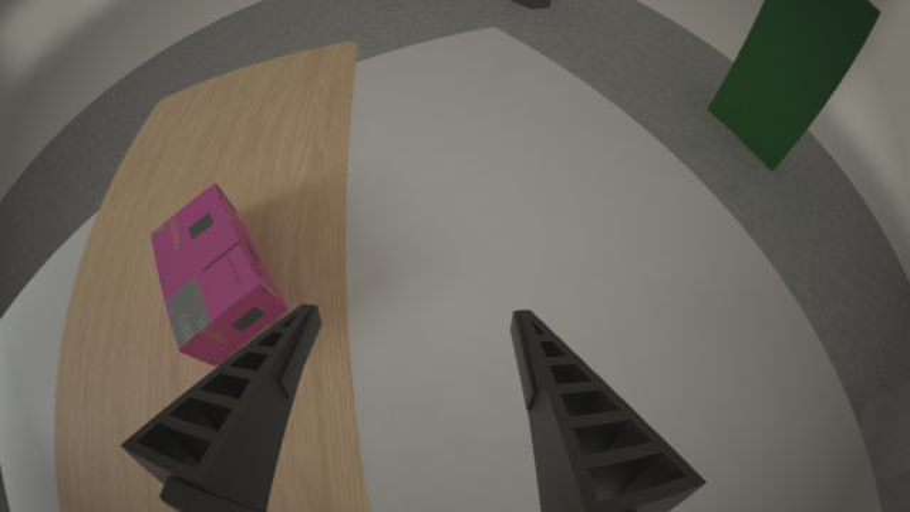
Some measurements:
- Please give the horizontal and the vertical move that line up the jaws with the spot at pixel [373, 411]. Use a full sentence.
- The lateral and vertical move bringing the gripper in line with the spot at pixel [373, 411] is 3 centimeters to the left and 8 centimeters down.
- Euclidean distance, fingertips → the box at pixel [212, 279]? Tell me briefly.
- Distance from the fingertips to the box: 13 centimeters.
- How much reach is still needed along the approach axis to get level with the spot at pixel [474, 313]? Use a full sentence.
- Measured along the approach axis, the fingertips are short of the spot at pixel [474, 313] by 7 centimeters.
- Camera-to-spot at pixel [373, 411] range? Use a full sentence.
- The camera is separated from the spot at pixel [373, 411] by 16 centimeters.
